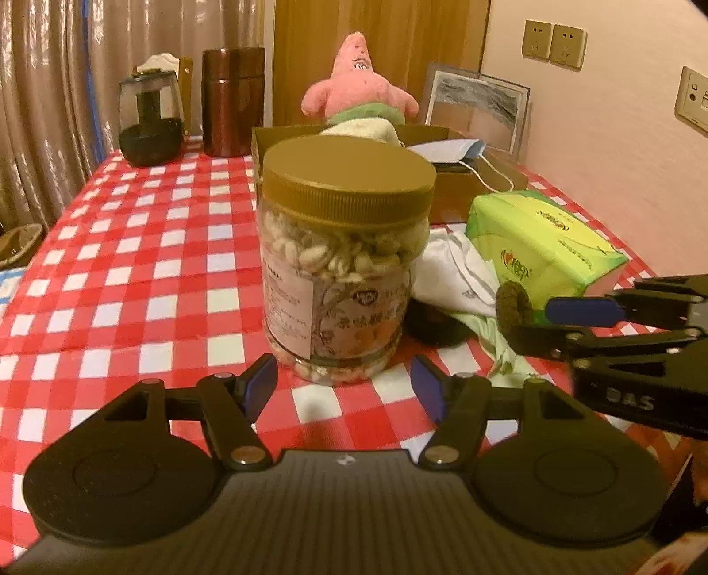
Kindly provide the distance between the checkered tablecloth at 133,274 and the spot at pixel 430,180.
About 27.8 centimetres.
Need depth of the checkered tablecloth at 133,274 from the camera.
About 27.2 centimetres.
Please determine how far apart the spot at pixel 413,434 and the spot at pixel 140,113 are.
About 58.2 centimetres.
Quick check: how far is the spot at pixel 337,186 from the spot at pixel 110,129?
About 160.5 centimetres.
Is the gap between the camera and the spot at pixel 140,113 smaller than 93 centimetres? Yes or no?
Yes.
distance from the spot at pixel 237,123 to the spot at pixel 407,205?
About 46.0 centimetres.
